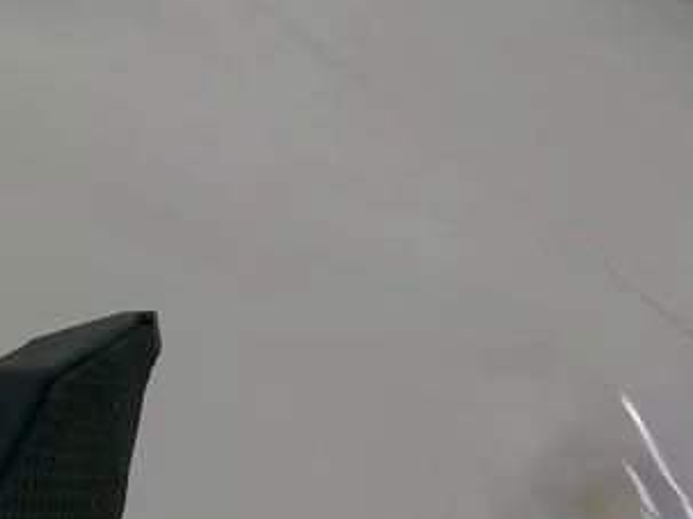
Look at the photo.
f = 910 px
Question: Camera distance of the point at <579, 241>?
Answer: 0.345 m.

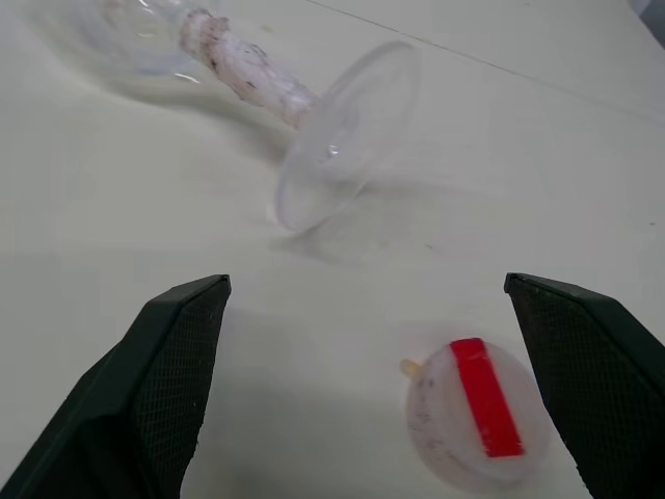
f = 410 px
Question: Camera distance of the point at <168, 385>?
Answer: 0.067 m.

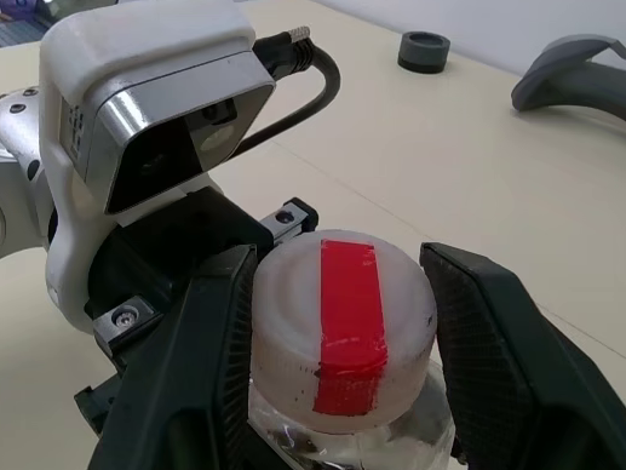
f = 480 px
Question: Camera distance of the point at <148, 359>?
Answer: 0.065 m.

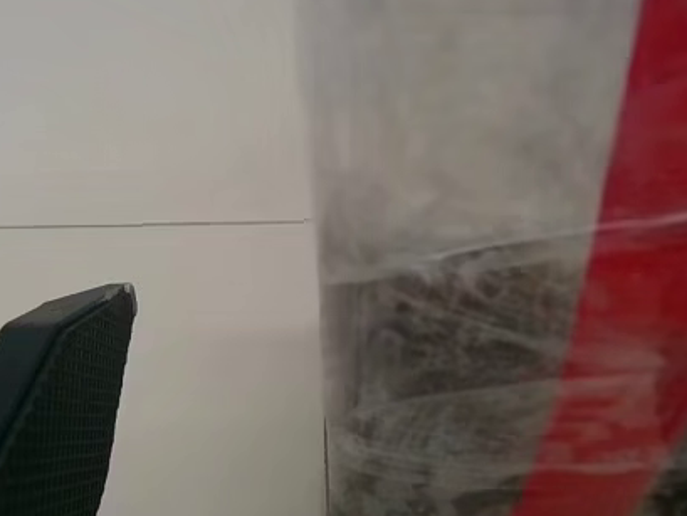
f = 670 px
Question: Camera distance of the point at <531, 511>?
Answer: 0.064 m.

